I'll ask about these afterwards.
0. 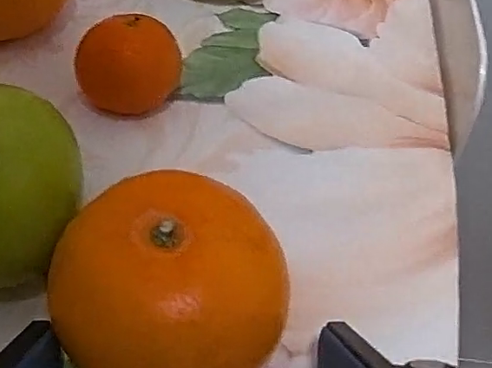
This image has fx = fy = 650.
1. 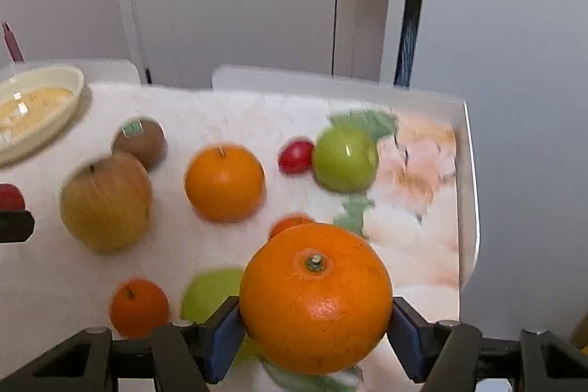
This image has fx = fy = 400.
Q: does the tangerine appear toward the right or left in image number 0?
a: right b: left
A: b
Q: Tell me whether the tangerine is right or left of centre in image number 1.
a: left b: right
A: a
